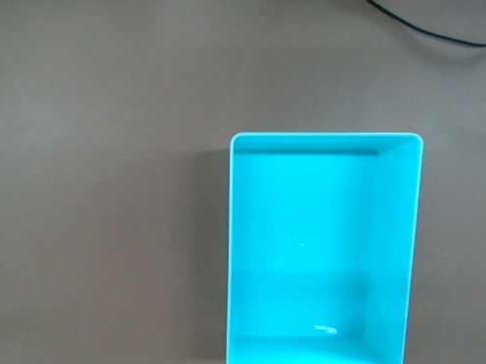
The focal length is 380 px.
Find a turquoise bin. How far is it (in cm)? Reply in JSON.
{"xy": [324, 203], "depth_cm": 58.7}
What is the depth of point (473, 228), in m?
0.59
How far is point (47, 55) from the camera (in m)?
0.56
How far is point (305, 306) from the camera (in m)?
0.61
